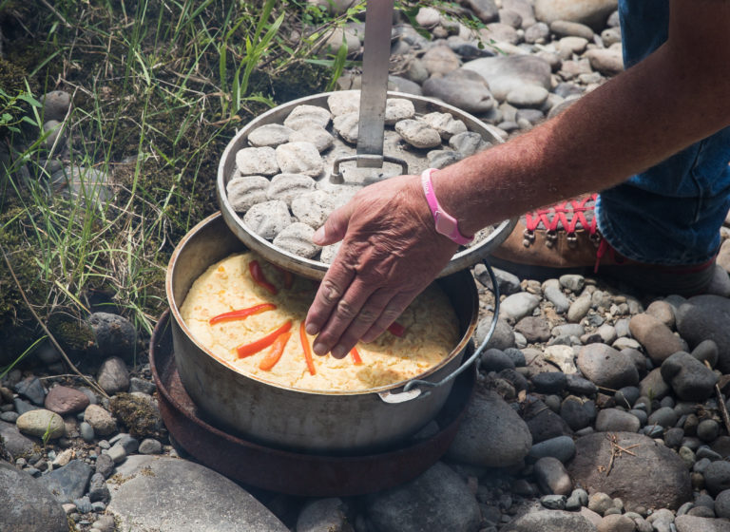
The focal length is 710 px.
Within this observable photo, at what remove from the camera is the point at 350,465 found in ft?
8.52

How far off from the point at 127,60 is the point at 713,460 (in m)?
3.50

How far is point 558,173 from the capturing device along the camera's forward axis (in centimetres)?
215

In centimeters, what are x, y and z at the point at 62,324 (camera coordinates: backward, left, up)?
(-313, 133, -26)

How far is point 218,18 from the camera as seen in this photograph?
4379 millimetres

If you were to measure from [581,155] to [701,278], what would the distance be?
1.97 meters

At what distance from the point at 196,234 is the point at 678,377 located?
2.23 m

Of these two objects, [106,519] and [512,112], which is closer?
[106,519]

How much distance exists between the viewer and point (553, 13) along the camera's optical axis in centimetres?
582

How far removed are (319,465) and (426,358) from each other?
60 centimetres

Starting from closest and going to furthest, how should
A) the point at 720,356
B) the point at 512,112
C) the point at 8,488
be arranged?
1. the point at 8,488
2. the point at 720,356
3. the point at 512,112

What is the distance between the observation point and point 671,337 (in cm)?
344

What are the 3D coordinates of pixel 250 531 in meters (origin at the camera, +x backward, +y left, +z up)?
(-2.46, 0.40, -0.92)

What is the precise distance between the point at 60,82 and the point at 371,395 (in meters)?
2.77

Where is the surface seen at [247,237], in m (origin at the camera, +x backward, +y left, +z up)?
(-2.70, 0.44, 0.11)

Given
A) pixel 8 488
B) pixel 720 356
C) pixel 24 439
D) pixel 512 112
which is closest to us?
pixel 8 488

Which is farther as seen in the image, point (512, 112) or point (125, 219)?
point (512, 112)

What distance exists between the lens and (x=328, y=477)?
2623 millimetres

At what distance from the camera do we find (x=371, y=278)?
7.86 feet

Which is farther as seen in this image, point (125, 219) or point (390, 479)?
point (125, 219)

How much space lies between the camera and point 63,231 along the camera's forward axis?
11.1ft

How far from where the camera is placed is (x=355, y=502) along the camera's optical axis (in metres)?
2.83

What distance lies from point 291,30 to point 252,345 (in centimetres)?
270
